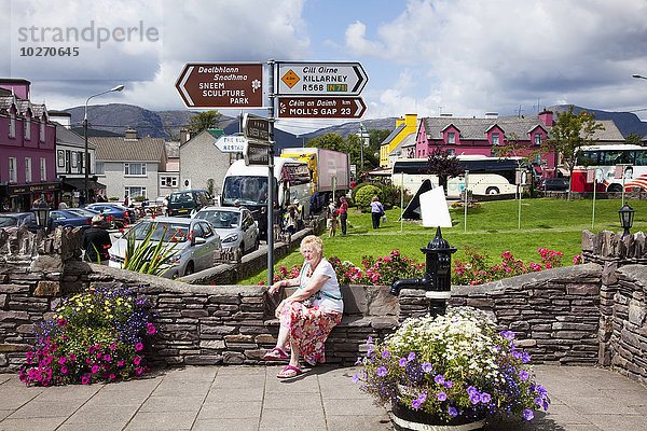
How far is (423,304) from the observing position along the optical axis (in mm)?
6637

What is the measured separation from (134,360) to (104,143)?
7774cm

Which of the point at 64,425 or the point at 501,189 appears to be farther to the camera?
the point at 501,189

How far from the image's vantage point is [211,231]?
1522cm

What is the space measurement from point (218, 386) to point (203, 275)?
5230 mm

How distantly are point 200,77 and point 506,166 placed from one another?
42.0 metres

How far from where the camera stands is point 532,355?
679 cm

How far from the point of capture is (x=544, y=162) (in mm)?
46625

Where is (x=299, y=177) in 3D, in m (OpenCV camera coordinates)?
(-1.41, -2.23, 32.94)

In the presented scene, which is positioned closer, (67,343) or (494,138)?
(67,343)

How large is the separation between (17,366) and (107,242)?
24.5ft

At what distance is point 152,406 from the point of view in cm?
530

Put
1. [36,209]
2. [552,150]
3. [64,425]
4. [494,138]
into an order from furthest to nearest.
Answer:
1. [494,138]
2. [552,150]
3. [36,209]
4. [64,425]

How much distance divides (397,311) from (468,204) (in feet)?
84.6

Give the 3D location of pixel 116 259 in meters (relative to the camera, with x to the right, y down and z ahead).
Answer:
(-4.40, 0.93, 12.04)

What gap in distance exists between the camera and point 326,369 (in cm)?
649

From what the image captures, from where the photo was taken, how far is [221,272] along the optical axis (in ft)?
39.3

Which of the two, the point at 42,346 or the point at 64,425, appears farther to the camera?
the point at 42,346

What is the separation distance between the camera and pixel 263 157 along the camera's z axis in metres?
7.11

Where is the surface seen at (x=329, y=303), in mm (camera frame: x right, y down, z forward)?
(68, 1002, 6441)

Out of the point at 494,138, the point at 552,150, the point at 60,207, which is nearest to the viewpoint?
the point at 60,207

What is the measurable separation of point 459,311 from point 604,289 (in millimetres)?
2773

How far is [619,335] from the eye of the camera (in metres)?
6.47
